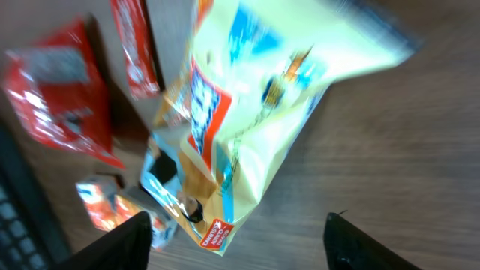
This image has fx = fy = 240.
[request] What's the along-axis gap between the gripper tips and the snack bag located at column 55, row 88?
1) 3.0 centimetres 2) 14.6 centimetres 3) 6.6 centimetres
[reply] 2
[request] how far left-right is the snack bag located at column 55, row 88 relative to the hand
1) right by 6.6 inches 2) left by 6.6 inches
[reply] 2
